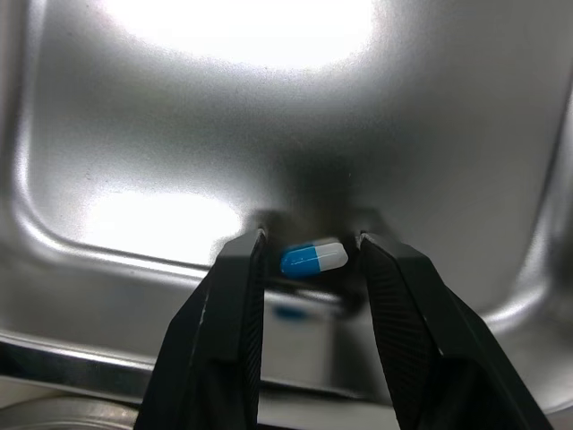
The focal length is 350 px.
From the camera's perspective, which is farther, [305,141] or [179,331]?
[305,141]

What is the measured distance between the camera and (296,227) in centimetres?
10.7

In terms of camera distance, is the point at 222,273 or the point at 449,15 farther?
the point at 449,15

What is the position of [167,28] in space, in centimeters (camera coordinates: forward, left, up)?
(9.6, 3.3, 5.2)

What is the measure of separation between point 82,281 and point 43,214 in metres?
0.02

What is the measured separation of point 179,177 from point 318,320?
6.0 cm

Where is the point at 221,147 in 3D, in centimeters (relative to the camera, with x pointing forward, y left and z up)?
(10.2, 1.9, 2.0)

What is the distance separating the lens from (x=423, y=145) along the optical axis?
0.10m

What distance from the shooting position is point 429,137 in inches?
4.06

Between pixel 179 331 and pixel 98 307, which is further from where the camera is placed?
pixel 98 307

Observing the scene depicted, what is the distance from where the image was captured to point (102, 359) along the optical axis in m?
0.09

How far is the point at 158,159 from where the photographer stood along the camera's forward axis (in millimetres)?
102

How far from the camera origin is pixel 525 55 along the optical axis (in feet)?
0.33

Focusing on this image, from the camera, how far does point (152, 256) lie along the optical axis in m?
0.11

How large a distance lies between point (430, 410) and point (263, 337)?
0.05 metres

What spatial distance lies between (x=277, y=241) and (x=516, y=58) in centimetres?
8.9

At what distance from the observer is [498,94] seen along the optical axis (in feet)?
0.34

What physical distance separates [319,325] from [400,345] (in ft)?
0.13

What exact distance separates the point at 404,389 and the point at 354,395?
0.02m

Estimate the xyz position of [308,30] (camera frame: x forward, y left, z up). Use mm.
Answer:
(97, -6, 52)

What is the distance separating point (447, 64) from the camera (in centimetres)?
10.0
